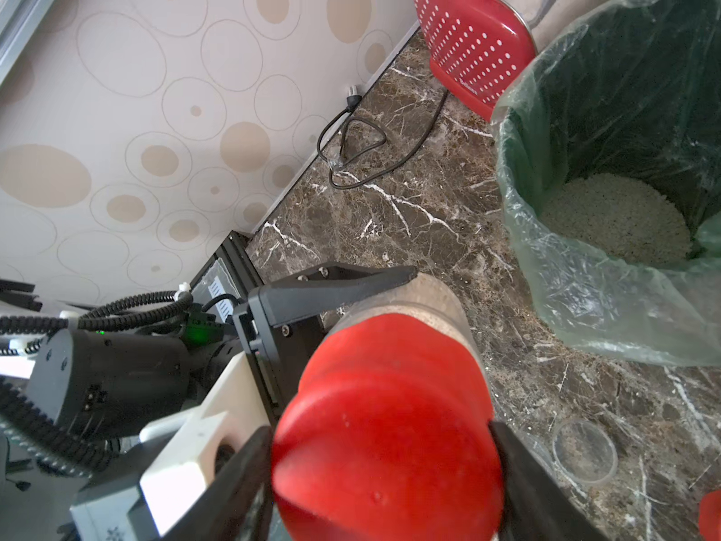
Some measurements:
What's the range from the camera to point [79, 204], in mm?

I'd say 569 millimeters.

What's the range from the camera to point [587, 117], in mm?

I'd say 292 millimeters.

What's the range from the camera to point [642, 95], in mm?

I'd say 262 millimeters.

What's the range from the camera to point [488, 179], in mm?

I'd say 480 millimeters.

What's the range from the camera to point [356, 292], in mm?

I'd say 159 millimeters.

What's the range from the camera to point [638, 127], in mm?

I'd say 294 millimeters.

